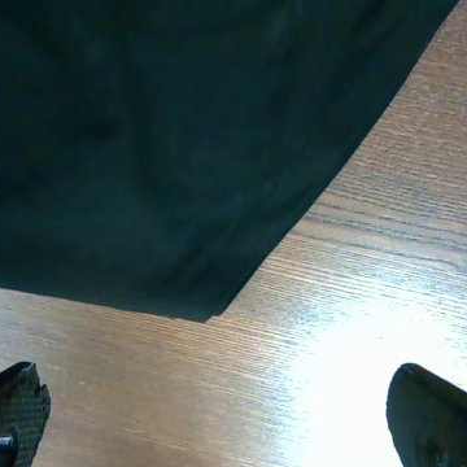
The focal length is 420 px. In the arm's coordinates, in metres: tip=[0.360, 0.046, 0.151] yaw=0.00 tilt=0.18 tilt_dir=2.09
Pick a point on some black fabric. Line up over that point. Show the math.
Black fabric: pixel (73, 149)
Where the gripper would land: (240, 223)
Error right in the image ≈ -0.094 m
Error up in the image ≈ 0.040 m
Image right, in the arm's axes = (cos(yaw), sin(yaw)) = (cos(0.00), sin(0.00)) = (1.000, 0.000)
Image up, in the arm's axes = (-sin(yaw), cos(yaw)) = (0.000, 1.000)
Move = error right × image right + error up × image up = -0.094 × (1.000, 0.000) + 0.040 × (0.000, 1.000) = (-0.094, 0.040) m
New position = tip + move = (0.360, 0.046) + (-0.094, 0.040) = (0.266, 0.086) m
Length of the move = √((-0.094)² + 0.040²) = 0.102 m
Lined up already (within 0.02 m)? 0.102 ≥ 0.02, so no
